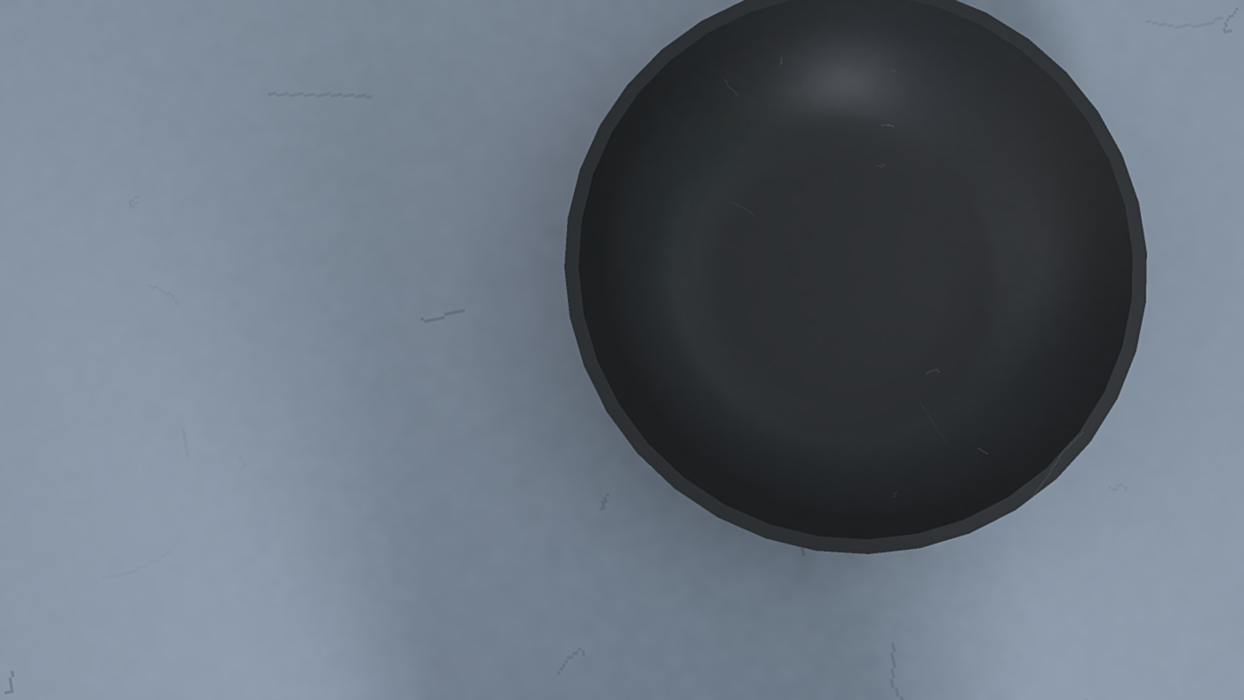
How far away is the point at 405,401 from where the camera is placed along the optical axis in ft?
0.92

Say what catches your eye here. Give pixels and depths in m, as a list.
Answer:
- bowl (856,269): 0.279 m

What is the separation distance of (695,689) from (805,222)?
10.9 cm

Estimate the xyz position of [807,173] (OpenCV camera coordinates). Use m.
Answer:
(0.043, -0.041, 0.282)

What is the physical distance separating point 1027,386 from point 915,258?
0.126ft

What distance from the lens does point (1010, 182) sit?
0.900 feet

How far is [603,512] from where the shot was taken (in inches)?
10.96

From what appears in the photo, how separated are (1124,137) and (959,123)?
43 mm

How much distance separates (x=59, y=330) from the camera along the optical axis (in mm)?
284

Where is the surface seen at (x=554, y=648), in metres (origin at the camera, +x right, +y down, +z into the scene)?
(-0.015, 0.068, 0.275)

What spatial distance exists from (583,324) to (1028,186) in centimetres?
10.5

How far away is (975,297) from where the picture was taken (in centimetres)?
27.8

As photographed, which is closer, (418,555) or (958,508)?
(958,508)

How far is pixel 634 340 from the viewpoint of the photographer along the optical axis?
267 mm

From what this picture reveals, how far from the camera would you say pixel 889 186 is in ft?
0.92

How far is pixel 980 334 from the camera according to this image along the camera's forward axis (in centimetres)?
27.6

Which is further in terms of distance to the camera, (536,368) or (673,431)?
(536,368)

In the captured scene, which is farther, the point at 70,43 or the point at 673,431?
the point at 70,43
